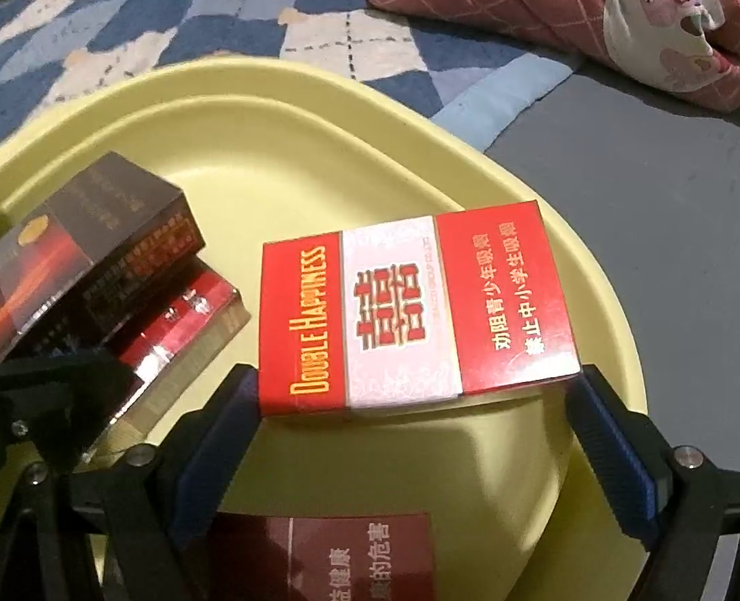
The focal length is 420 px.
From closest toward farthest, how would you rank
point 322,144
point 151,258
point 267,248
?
point 151,258
point 267,248
point 322,144

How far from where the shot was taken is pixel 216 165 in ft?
0.528

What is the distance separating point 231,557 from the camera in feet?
0.257

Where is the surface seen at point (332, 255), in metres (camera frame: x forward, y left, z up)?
(0.120, 0.011, 0.013)

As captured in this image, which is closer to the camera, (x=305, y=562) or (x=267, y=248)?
(x=305, y=562)

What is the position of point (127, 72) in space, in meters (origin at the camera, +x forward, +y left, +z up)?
(0.215, 0.168, 0.145)

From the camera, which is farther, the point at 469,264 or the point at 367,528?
the point at 469,264

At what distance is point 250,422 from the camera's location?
101mm

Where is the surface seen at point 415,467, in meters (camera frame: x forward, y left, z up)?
(0.111, -0.012, -0.047)

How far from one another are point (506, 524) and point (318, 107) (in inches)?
6.23

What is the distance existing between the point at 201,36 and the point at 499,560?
336 millimetres

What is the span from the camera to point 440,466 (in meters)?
0.111

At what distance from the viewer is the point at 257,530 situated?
0.082m

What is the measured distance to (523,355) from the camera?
0.099 metres

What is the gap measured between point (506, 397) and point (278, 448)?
0.065 m

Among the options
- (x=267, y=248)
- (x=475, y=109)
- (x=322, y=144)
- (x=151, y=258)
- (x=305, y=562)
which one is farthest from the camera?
(x=475, y=109)

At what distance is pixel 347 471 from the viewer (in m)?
0.111

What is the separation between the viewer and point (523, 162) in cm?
19.4

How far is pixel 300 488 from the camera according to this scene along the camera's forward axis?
0.353ft

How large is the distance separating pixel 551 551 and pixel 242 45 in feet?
1.030

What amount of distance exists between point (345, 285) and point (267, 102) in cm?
9.1

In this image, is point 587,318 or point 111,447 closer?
point 111,447

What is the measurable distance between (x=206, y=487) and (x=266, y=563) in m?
0.023
